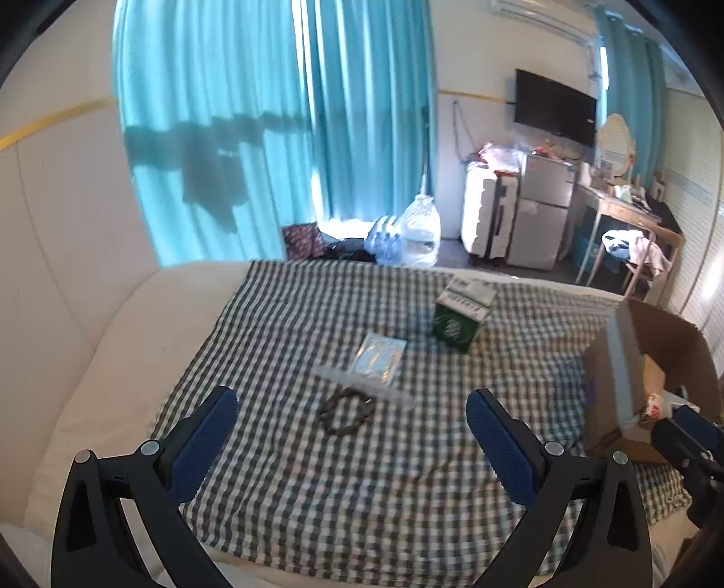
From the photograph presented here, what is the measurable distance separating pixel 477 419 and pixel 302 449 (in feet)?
1.01

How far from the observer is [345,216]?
2.26m

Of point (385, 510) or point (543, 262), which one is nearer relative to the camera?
point (385, 510)

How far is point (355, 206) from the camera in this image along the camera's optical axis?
7.174ft

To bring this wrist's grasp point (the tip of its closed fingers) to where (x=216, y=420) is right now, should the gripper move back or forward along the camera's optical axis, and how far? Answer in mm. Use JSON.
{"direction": "back", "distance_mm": 44}

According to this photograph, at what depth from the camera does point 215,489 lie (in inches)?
11.23

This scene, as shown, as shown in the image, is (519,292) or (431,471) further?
(519,292)

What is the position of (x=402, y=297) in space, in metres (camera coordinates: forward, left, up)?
(0.538, -0.099, 0.025)

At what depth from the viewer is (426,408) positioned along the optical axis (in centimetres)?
37.5

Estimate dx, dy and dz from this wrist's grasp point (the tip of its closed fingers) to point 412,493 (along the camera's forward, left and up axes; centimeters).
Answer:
(15.5, -7.5, -19.1)

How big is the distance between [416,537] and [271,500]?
18.0 cm

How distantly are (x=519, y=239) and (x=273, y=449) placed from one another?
1.86 meters

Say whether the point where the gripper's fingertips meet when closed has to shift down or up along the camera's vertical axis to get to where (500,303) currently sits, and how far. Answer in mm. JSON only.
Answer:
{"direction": "up", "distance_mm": 48}

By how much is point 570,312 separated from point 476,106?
69.41 inches

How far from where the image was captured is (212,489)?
0.28m

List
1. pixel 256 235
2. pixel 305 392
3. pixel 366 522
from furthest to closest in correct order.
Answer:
pixel 256 235 → pixel 305 392 → pixel 366 522

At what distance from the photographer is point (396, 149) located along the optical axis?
1.79 metres

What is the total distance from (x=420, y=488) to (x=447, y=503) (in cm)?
4.1

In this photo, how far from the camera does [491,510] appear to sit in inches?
9.76

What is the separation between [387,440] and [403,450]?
0.090ft

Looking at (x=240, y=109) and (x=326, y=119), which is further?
(x=326, y=119)

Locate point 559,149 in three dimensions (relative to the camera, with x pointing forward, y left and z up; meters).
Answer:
(1.362, -1.540, 1.184)

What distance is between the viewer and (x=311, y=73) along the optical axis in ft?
4.83

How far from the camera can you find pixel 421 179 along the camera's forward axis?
1.91m

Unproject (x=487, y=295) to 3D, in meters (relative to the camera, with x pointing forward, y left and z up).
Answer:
(0.402, -0.214, 0.024)

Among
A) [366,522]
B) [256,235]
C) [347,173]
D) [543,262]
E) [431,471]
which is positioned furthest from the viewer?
[347,173]

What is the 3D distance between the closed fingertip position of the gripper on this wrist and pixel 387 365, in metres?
0.32
